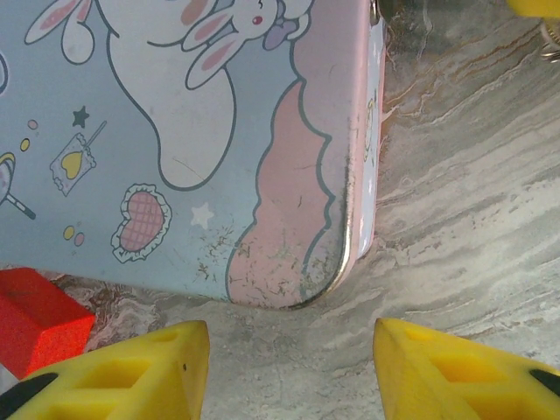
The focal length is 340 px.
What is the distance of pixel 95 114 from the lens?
0.091 m

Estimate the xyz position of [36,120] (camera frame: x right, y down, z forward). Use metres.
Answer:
(-0.069, -0.026, 0.098)

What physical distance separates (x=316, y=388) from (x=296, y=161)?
0.106 metres

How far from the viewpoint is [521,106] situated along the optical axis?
121mm

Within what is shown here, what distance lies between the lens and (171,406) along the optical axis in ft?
0.222

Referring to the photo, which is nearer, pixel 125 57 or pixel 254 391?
pixel 125 57

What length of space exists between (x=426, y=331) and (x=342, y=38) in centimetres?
6.9

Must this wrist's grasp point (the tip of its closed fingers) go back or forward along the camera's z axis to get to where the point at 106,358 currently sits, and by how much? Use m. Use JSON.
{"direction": "back", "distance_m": 0.022}

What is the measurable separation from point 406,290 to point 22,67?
0.484ft

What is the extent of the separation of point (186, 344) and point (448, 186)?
10.6 centimetres

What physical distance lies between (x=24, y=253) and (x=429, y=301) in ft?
0.442

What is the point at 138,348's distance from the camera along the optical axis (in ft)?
0.243

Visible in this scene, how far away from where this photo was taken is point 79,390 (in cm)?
5.9

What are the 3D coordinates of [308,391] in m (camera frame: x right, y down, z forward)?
(0.013, 0.075, 0.142)

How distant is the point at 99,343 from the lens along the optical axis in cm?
18.1

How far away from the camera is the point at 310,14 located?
7.5 cm

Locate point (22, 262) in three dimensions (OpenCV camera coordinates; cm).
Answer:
(-7.3, 1.5, 9.7)

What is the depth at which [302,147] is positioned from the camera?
77mm

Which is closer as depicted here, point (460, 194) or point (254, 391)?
point (460, 194)

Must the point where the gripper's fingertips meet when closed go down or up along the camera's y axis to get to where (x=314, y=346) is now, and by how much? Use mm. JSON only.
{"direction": "down", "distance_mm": 22}

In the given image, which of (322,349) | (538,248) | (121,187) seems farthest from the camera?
(322,349)

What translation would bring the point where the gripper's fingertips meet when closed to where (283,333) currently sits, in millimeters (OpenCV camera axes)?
(1, 18, 53)

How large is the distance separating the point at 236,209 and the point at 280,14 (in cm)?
4.5

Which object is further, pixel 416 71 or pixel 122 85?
pixel 416 71

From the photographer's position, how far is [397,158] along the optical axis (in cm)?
13.5

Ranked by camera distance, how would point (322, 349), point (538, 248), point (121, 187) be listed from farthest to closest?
point (322, 349) → point (538, 248) → point (121, 187)

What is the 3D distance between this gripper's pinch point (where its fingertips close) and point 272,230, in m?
0.033
